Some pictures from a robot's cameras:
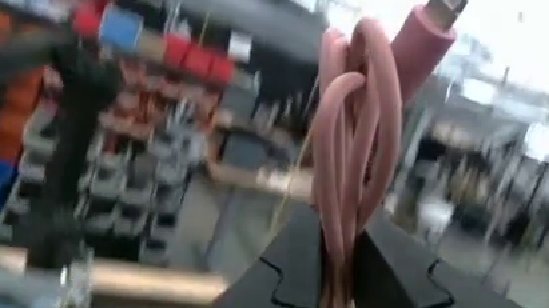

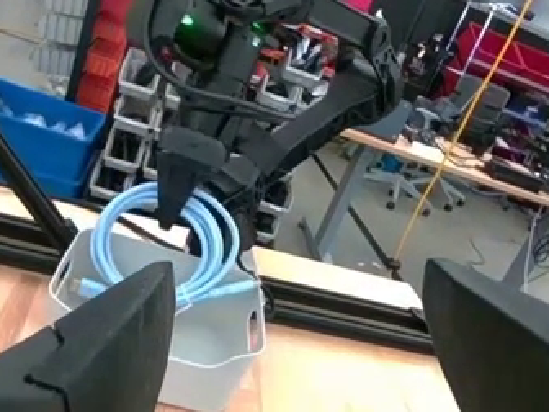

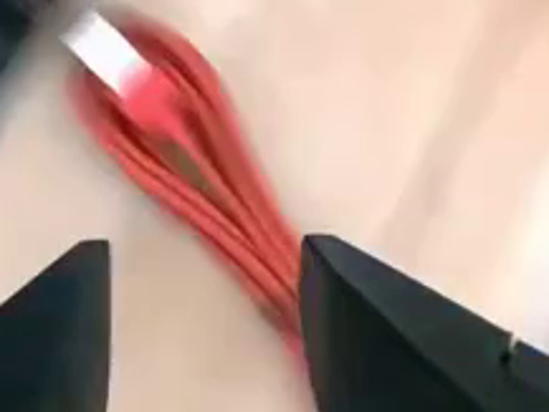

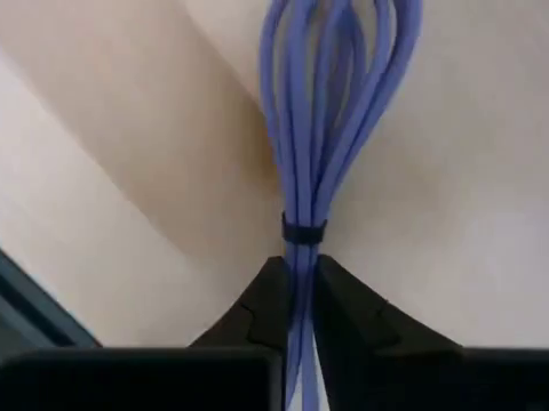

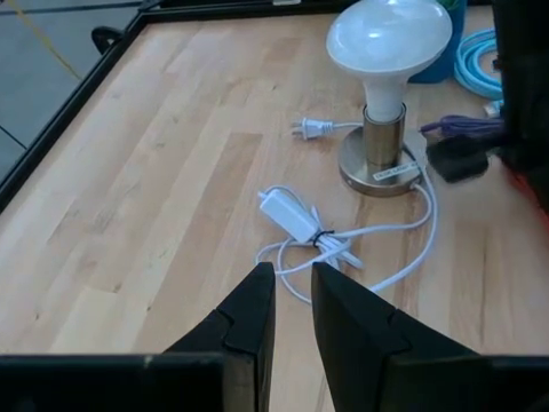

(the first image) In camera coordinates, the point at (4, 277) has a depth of sixty-four centimetres.
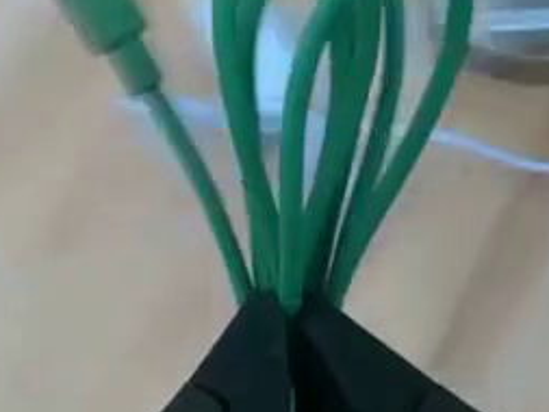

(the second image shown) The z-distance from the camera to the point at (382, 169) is four hundred twenty-one centimetres.
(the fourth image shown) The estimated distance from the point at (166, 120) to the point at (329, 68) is five centimetres.
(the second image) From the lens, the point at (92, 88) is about two hundred thirty-eight centimetres away.
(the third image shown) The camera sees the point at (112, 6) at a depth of twenty-two centimetres.
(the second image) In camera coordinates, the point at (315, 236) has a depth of two hundred eighty-seven centimetres.
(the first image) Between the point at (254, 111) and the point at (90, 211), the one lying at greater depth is the point at (254, 111).
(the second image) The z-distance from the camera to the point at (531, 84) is four hundred twenty-nine centimetres.
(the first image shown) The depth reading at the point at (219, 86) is two hundred thirty-two centimetres.
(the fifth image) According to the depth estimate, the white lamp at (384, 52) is twenty-eight centimetres from the camera.
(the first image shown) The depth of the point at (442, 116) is four hundred fifty-nine centimetres.
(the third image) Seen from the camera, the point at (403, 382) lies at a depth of eight centimetres.
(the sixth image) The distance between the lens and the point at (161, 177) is twenty-nine centimetres.
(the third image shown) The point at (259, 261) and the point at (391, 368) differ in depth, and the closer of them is the point at (391, 368).
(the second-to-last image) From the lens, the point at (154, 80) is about sixty-two centimetres away.
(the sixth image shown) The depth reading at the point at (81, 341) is twenty-seven centimetres.
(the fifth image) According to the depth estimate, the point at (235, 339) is six centimetres from the camera.
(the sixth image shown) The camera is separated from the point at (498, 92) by twenty-eight centimetres.
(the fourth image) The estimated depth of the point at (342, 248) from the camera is eleven centimetres.
